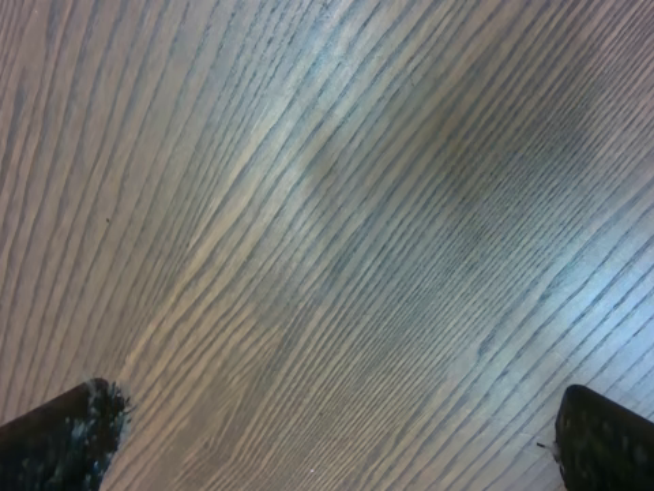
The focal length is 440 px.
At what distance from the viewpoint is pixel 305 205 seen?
23.8cm

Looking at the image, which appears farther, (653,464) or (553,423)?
(553,423)

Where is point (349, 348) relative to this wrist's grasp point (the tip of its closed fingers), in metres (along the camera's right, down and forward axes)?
(0.010, 0.027, 0.168)

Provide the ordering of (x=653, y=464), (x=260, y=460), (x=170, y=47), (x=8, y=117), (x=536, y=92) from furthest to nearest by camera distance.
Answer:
(x=260, y=460), (x=8, y=117), (x=170, y=47), (x=536, y=92), (x=653, y=464)

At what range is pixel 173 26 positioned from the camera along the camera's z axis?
0.219m

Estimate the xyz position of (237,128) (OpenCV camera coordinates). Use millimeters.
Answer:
(-46, -60, 231)

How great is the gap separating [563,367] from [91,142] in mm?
292

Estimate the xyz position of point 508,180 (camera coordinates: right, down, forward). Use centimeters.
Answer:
(9.1, -3.2, 21.7)

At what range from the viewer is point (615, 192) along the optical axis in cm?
21.1

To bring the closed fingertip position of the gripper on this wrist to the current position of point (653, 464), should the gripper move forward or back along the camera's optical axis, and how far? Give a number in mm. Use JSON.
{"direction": "back", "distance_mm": 28}

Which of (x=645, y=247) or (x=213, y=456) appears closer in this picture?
(x=645, y=247)

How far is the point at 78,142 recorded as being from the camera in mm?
247

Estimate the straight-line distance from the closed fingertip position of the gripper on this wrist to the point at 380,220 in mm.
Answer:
150

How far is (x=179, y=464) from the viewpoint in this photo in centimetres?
31.6

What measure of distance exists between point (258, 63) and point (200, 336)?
163mm

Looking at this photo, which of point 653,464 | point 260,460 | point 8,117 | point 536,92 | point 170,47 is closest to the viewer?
point 653,464

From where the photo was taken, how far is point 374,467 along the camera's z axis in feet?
0.951

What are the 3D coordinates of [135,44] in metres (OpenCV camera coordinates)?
(-0.096, -0.101, 0.225)

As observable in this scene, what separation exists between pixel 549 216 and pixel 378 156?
93mm

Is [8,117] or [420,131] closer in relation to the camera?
[420,131]

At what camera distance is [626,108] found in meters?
0.198

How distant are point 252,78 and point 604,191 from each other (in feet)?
0.601

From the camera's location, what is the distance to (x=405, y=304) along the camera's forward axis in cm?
24.8

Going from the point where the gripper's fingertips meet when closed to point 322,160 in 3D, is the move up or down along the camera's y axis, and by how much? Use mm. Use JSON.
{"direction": "up", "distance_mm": 79}

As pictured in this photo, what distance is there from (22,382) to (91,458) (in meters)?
0.286

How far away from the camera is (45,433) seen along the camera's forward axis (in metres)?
0.072

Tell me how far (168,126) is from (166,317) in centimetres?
11.5
